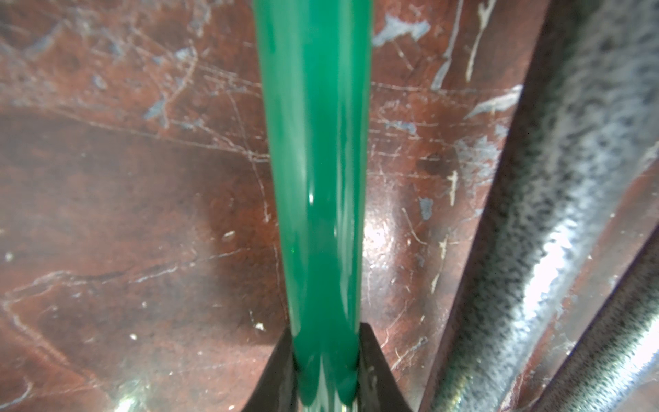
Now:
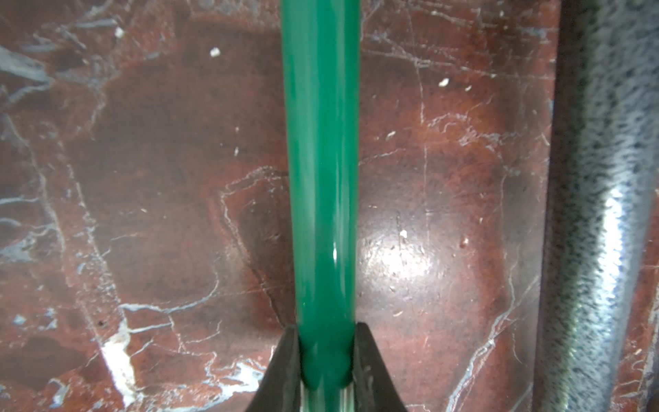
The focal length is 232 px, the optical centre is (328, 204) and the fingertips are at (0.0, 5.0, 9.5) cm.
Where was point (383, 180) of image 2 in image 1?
[227, 279]
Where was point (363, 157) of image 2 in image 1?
[197, 258]
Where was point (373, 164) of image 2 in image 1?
[210, 265]
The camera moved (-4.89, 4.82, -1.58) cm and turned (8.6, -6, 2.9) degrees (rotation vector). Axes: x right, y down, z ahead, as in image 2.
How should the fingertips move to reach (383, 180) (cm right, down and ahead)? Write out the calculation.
In image 1: (227, 279)
Lens distortion: small
Corrected for the turn = (227, 279) rotated by (-8.6, 6, -2.9) degrees = (254, 321)
Shift in y = 321 - 180 = 141 px
Pixels from centre = 321 - 204 = 117 px
Depth = (focal length × move down - pixels from centre × move ahead) / shift = (232 × 4.82 - 117 × (-1.58)) / 141 = (1118.24 - (-184.86)) / 141 = 1303.1 / 141 = 9.2 cm
Right of the camera = (x - centre x) × depth / focal length = (383 - 328) × 9.2 / 232 = 2.2 cm
Down from the camera = (y - centre y) × depth / focal length = (180 - 204) × 9.2 / 232 = -1.0 cm
Offset = (right, down, depth) - fingertips = (2.2, -1.0, 9.2) - (0.0, 5.0, 9.5) = (2.2, -6.0, -0.3) cm
Between the fingers? no
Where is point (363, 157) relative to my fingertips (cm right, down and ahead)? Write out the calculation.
In image 1: (197, 258)
Lens distortion: small
Corrected for the turn = (197, 258) rotated by (-8.6, 6, -2.9) degrees = (226, 299)
Shift in y = 299 - 157 = 142 px
Pixels from centre = 299 - 204 = 95 px
Depth = (focal length × move down - pixels from centre × move ahead) / shift = (232 × 4.82 - 95 × (-1.58)) / 142 = (1118.24 - (-150.1)) / 142 = 1268.34 / 142 = 8.9 cm
Right of the camera = (x - centre x) × depth / focal length = (363 - 328) × 8.9 / 232 = 1.3 cm
Down from the camera = (y - centre y) × depth / focal length = (157 - 204) × 8.9 / 232 = -1.8 cm
Offset = (right, down, depth) - fingertips = (1.3, -1.8, 8.9) - (0.0, 5.0, 9.5) = (1.3, -6.8, -0.6) cm
Between the fingers? no
